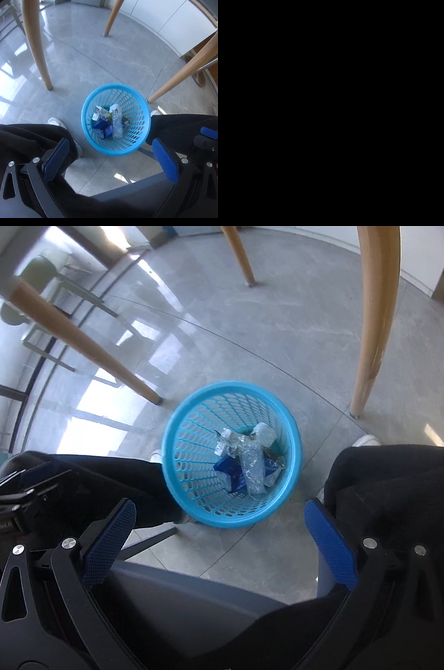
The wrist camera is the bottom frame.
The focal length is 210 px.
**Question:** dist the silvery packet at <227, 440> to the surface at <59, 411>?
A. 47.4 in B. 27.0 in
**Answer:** A

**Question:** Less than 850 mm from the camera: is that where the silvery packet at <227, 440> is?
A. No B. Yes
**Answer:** B

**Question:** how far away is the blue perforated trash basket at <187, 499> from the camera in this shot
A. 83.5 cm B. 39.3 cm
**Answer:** B

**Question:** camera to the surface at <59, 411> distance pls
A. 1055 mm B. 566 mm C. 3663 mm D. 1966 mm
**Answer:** A

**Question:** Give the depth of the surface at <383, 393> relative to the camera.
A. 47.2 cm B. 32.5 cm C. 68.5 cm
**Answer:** A

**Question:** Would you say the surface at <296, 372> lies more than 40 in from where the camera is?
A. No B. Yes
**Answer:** A

